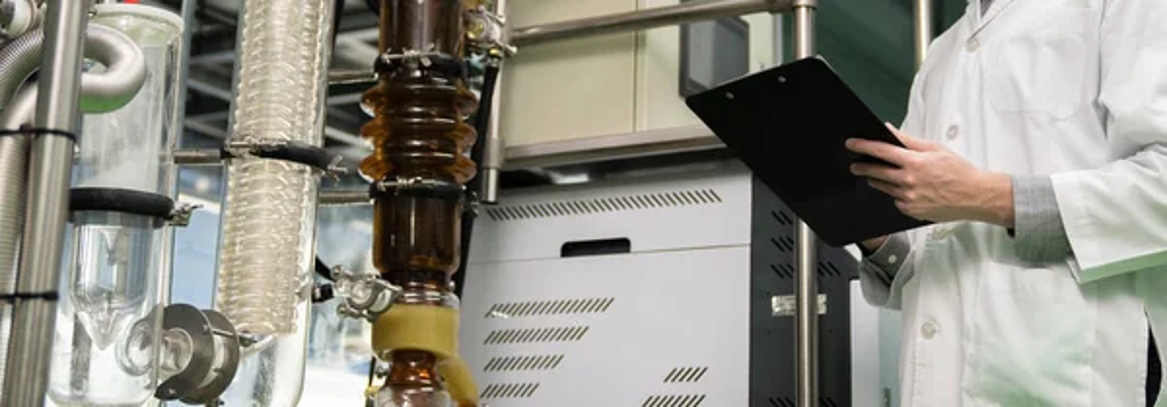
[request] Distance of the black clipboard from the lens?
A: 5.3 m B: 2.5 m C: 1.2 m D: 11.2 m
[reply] B
